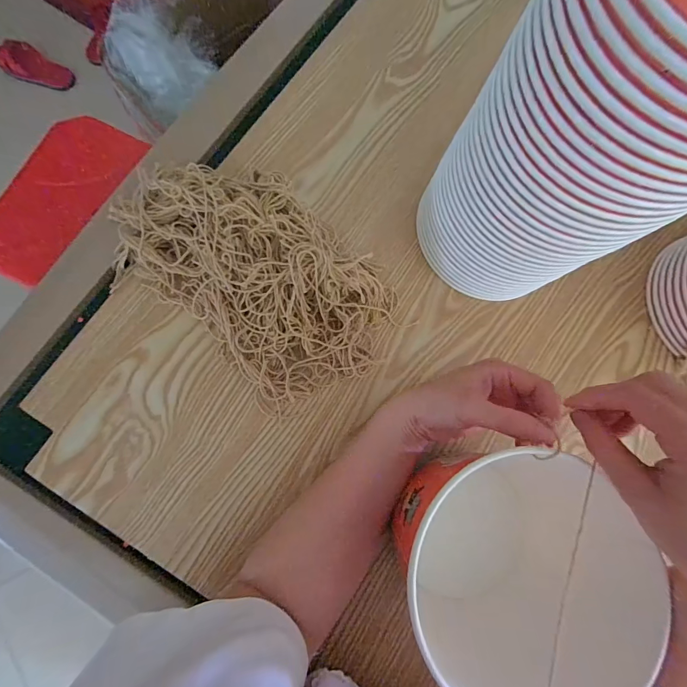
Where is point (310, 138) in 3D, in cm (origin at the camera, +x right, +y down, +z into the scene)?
(-3.6, -22.6, 40.4)

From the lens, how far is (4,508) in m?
0.320

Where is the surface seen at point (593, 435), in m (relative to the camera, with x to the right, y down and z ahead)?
(0.154, 0.057, 0.223)

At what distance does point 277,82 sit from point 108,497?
468 mm

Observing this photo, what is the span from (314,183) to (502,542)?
0.413 metres

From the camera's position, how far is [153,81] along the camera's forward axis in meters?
0.633

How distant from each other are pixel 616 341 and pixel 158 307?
0.489 meters

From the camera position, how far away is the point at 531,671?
0.294 metres

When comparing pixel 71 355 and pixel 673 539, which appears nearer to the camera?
pixel 673 539

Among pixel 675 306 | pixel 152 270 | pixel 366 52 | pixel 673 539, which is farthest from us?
pixel 366 52

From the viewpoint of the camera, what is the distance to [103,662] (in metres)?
0.208

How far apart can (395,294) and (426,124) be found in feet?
0.692

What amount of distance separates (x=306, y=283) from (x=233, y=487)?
20.5cm

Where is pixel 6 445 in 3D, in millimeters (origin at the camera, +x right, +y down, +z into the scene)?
(-311, 94, 323)

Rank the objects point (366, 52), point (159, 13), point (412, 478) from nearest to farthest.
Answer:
1. point (412, 478)
2. point (366, 52)
3. point (159, 13)

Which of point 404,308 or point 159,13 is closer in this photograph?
point 404,308

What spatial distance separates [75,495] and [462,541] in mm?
372

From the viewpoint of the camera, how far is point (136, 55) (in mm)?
618

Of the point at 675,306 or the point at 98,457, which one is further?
the point at 675,306

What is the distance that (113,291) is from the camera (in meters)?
0.352

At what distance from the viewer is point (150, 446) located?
0.333 meters

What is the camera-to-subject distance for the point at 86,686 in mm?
198

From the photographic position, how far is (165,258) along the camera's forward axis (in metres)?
0.338
